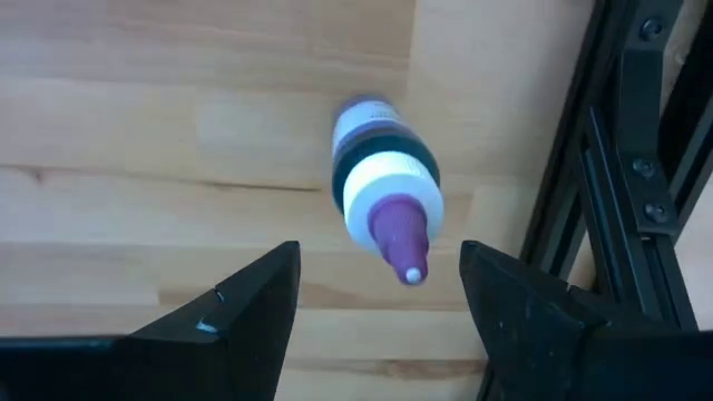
Of the purple-tipped white-capped bottle at x=382, y=192 and the surface at x=486, y=46, which has the smaller depth? Answer in a sentence. Answer: In the comparison between the purple-tipped white-capped bottle at x=382, y=192 and the surface at x=486, y=46, the closer to the camera is the purple-tipped white-capped bottle at x=382, y=192.
Distance of the surface at x=394, y=224 from the lens? Answer in a sentence. Answer: Relative to the camera, the surface at x=394, y=224 sits at a depth of 8.7cm.
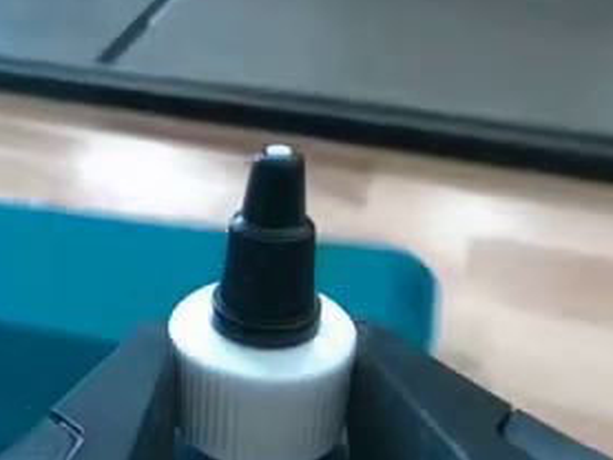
Of the surface at x=534, y=155 and the white collar at x=262, y=363, which has the smaller depth? Answer in a sentence. Answer: In the comparison between the surface at x=534, y=155 and the white collar at x=262, y=363, the closer to the camera is the white collar at x=262, y=363.
Distance of the surface at x=525, y=335 from the lens? Answer in a sentence. Answer: Relative to the camera, the surface at x=525, y=335 sits at a depth of 31.4cm.
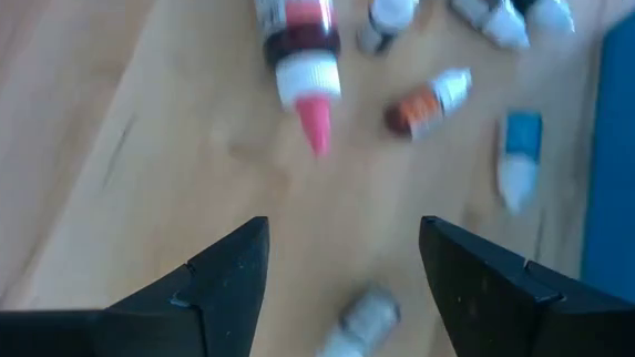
Distance of the pale vial at x=354, y=323 from the lens? Answer in a sentence. Answer: Relative to the camera, the pale vial at x=354, y=323 sits at a depth of 15.6cm.
